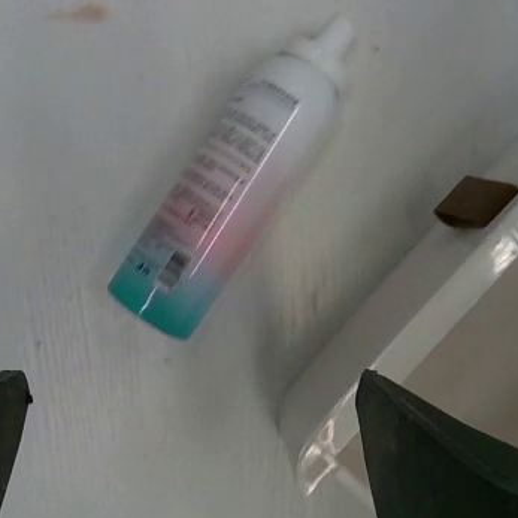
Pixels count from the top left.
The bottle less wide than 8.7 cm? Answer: yes
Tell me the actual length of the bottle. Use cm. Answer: 15.8
